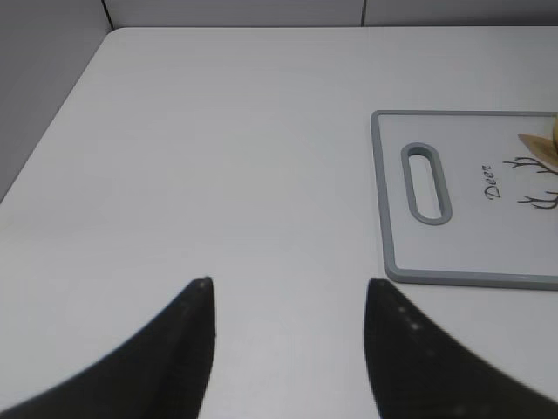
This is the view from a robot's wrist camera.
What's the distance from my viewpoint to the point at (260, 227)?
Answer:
around 0.42 m
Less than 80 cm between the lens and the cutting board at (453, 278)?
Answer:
yes
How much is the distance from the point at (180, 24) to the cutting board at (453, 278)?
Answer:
around 0.55 m
